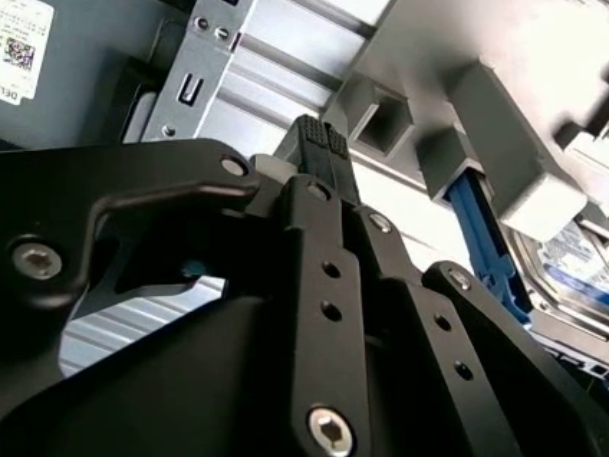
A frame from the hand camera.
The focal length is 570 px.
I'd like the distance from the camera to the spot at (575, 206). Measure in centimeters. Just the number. 24.9
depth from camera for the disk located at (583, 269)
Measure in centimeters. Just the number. 32.6
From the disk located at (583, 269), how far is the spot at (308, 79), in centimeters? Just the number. 19.9
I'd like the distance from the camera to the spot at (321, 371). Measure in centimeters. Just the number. 7.4
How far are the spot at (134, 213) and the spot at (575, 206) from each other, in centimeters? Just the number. 21.2
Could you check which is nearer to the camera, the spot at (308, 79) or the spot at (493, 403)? spot at (493, 403)
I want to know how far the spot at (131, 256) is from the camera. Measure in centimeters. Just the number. 10.1
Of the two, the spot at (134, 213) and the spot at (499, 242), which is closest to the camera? spot at (134, 213)
